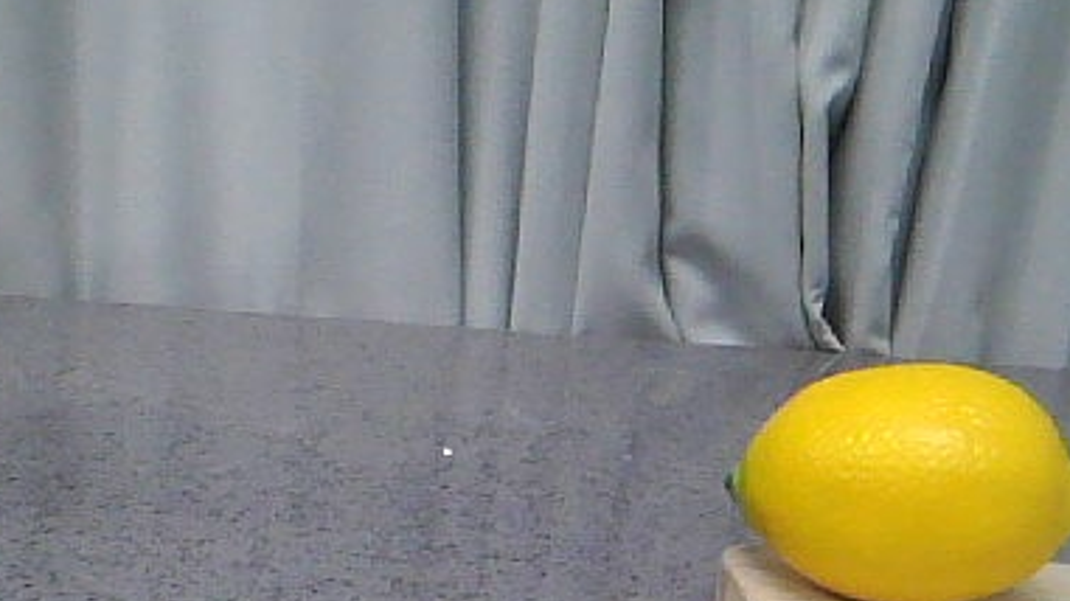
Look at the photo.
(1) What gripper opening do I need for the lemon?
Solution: Somewhere near 7.2 cm.
